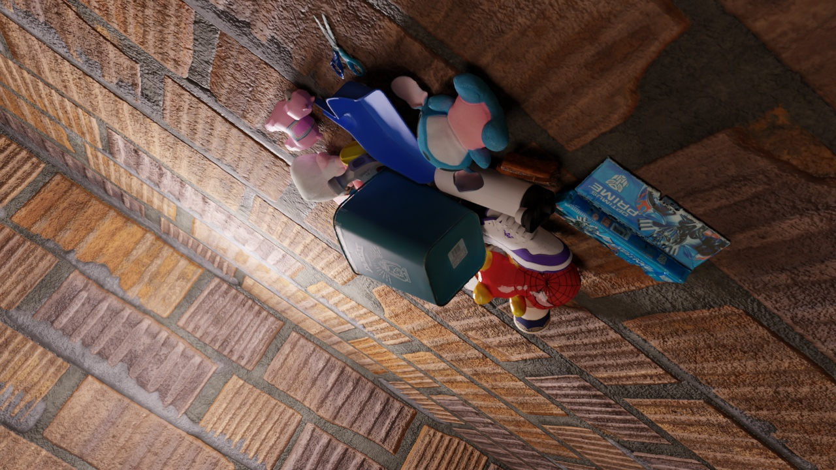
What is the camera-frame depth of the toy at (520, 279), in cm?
121.4
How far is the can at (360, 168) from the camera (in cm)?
125.7
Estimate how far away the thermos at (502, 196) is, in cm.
103.0
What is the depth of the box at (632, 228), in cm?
97.6
